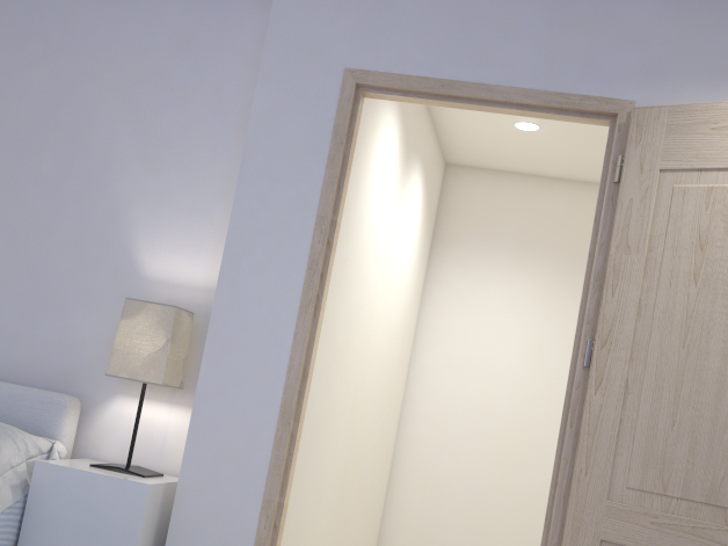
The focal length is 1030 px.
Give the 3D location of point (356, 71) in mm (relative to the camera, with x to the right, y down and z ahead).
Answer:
(-26, -667, 3430)

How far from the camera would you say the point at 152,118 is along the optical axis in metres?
3.85

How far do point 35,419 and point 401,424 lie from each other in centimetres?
282

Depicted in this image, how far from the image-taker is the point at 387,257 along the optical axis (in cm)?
470

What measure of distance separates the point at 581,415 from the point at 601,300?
35 cm

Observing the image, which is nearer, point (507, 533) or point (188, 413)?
point (188, 413)

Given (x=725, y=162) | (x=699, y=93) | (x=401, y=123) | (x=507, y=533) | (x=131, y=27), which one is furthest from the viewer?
(x=507, y=533)

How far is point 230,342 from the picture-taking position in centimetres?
335

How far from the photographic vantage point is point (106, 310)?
3760mm

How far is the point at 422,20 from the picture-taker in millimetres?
3422

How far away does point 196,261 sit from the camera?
3.73 m

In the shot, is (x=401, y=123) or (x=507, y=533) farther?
(x=507, y=533)

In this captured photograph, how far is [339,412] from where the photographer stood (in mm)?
4133

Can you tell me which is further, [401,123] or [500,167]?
[500,167]

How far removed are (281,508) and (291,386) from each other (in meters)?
0.39

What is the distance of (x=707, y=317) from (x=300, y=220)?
130 cm

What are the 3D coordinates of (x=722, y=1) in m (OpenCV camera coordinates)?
(1.12, -0.84, 3.27)

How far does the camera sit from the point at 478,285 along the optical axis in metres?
6.06

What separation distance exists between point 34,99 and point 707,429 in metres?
2.71

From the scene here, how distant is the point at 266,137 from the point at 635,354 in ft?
4.54

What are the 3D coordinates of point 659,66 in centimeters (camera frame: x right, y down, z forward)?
(92, -64, 327)

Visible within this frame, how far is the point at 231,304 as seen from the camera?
337 centimetres

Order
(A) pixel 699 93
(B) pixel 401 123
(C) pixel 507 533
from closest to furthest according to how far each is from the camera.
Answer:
(A) pixel 699 93, (B) pixel 401 123, (C) pixel 507 533
